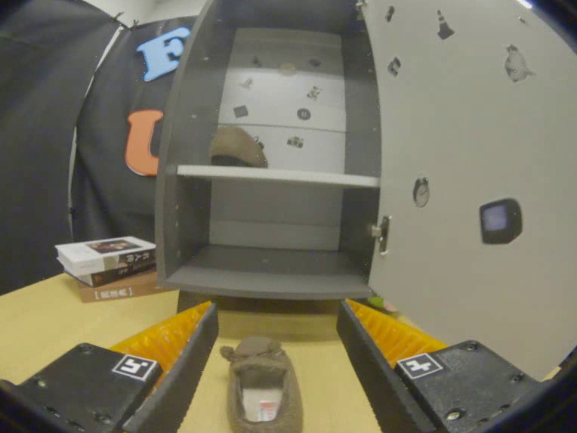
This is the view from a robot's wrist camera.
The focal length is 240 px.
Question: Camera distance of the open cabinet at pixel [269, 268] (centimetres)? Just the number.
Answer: 46.9

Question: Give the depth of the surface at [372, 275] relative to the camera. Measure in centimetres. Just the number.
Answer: 37.6

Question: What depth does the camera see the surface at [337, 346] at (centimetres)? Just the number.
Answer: 37.8

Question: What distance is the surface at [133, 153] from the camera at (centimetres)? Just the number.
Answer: 75.5

